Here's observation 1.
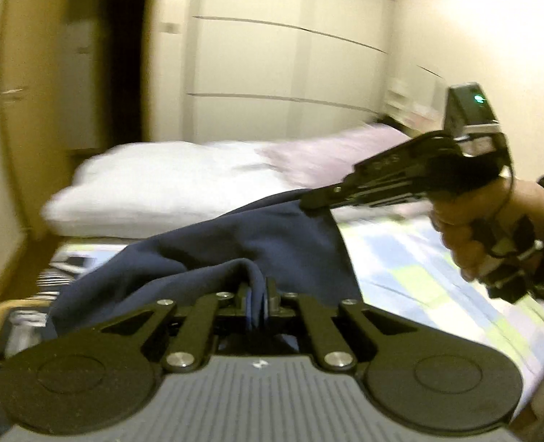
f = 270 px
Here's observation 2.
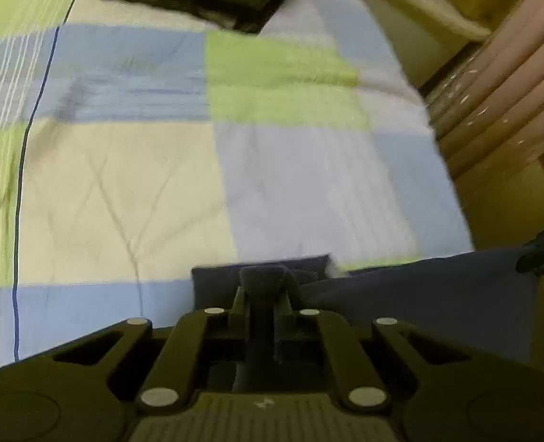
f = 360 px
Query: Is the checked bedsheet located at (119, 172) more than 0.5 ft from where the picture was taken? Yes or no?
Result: yes
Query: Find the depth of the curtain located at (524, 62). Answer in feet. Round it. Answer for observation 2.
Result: 2 ft
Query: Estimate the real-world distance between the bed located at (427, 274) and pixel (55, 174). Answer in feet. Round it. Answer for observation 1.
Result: 8 ft
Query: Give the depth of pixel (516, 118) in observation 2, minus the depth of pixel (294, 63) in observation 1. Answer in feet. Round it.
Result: -4 ft
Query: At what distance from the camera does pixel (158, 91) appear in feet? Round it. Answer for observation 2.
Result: 1 ft
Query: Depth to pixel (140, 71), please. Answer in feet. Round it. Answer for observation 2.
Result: 1 ft
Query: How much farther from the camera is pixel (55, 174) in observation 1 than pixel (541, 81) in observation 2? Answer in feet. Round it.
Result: 3 ft
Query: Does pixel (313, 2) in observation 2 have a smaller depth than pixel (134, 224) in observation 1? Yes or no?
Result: yes
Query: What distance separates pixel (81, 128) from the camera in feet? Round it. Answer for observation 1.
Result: 8 ft
